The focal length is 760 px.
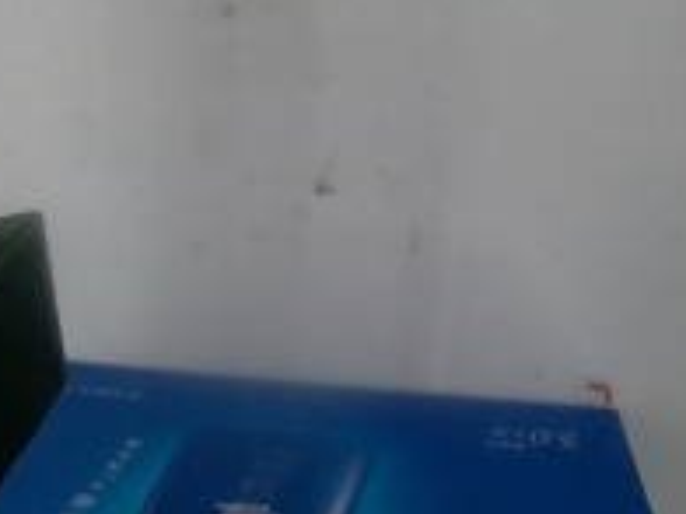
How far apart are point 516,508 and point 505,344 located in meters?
0.075

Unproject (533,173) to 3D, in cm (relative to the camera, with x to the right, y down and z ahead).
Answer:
(7.0, -3.1, 27.8)

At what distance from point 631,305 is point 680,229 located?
34mm

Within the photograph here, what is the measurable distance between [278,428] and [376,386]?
0.163 feet

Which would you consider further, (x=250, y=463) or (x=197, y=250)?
(x=197, y=250)

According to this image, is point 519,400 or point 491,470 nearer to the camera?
point 491,470

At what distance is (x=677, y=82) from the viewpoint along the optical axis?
261mm

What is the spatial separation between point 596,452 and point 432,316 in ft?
0.254

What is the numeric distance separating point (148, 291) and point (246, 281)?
43mm

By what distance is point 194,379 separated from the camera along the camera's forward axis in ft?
1.047

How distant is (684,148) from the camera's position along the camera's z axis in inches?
10.52

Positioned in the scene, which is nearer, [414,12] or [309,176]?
[414,12]

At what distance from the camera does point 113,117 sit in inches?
11.71

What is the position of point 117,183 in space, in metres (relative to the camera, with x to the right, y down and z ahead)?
(-0.091, -0.030, 0.306)

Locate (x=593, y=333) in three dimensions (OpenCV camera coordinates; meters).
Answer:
(0.096, 0.029, 0.293)

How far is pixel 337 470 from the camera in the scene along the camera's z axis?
0.845ft

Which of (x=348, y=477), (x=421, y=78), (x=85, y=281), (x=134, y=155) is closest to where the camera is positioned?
(x=348, y=477)

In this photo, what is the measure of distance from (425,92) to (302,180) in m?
0.058

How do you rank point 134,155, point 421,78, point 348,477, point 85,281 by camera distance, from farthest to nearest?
point 85,281, point 134,155, point 421,78, point 348,477

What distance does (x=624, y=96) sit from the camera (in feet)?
0.870

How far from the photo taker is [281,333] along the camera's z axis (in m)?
0.314

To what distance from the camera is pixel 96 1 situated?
285mm

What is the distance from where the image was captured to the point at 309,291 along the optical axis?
1.005ft
